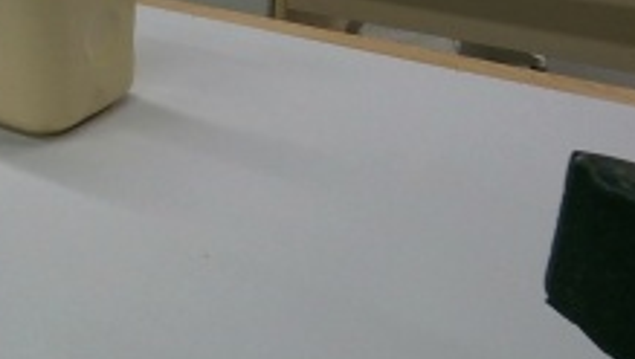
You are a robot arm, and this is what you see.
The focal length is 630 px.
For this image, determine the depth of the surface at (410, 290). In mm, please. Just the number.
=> 233
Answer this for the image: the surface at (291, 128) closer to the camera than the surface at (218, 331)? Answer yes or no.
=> No
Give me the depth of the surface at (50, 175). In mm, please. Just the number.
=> 264
